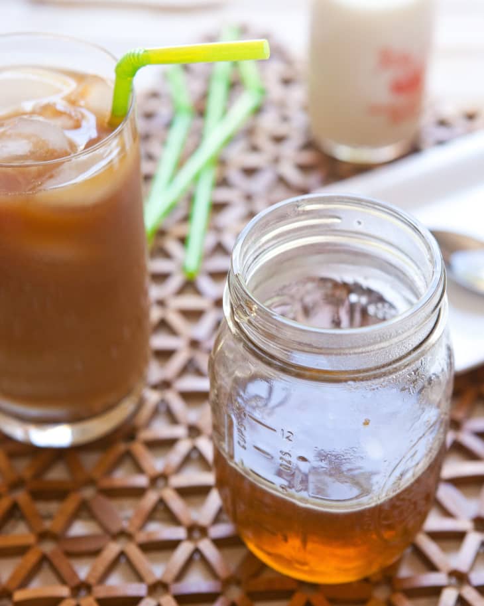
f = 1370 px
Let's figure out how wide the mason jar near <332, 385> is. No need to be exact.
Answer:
8cm
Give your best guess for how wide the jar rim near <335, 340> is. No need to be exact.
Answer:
7cm
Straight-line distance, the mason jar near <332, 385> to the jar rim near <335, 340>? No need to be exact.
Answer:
2cm
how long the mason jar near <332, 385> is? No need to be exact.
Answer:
13cm
